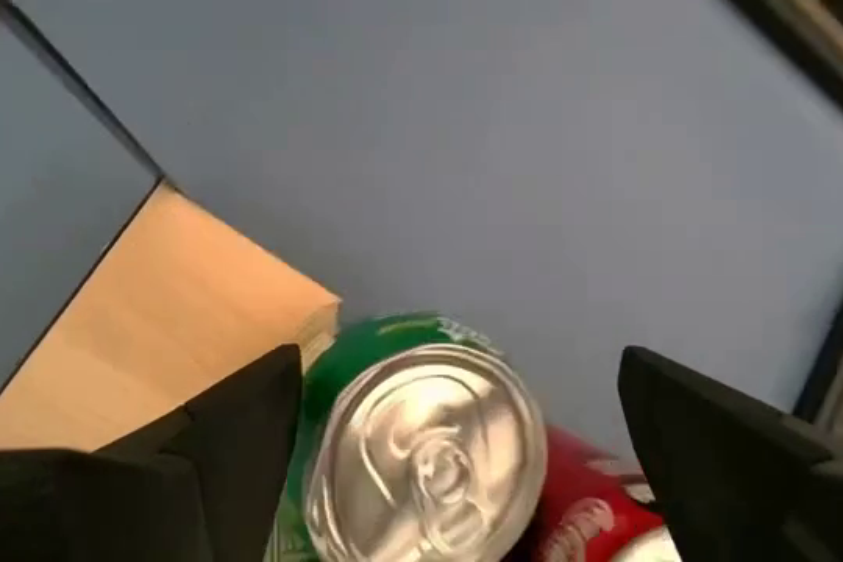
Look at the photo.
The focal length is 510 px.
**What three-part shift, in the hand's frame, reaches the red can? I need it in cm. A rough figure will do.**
right by 4 centimetres / down by 5 centimetres / forward by 1 centimetre

